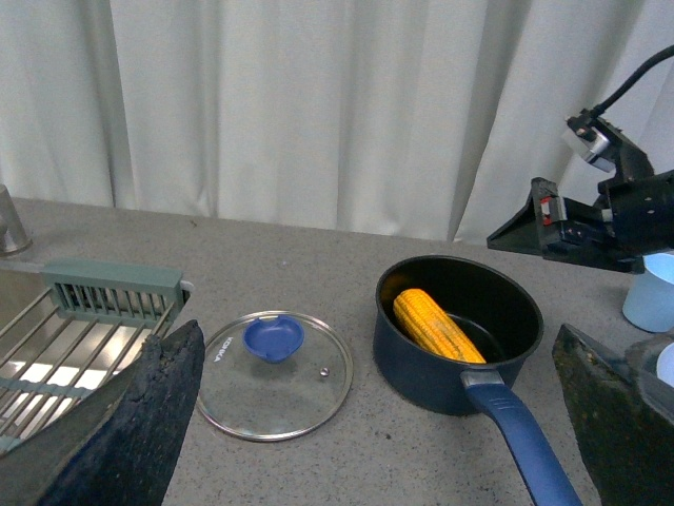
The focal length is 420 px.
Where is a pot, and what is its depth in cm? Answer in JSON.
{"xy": [490, 306], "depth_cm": 49.9}
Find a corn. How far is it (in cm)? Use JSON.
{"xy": [432, 329], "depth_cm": 43.4}
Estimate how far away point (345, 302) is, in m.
0.562
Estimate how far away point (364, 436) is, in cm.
39.5
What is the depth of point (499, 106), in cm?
56.9
